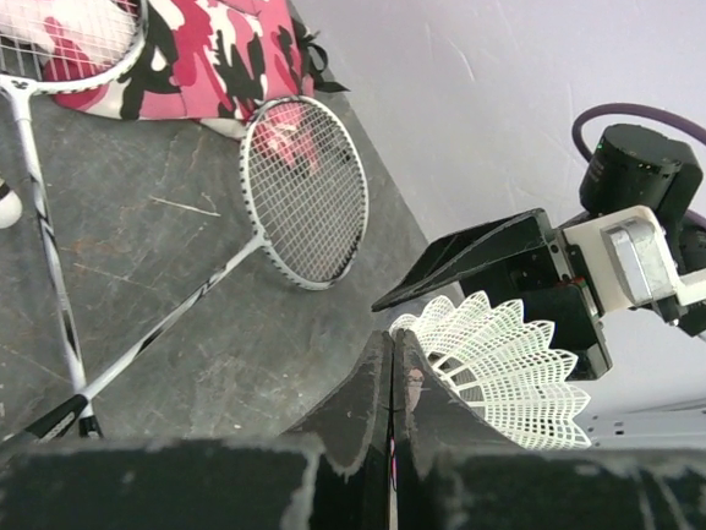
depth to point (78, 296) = 14.5 in
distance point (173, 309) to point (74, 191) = 4.3 in
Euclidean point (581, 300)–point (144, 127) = 14.7 in
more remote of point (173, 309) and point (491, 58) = Point (491, 58)
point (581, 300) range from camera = 12.3 in
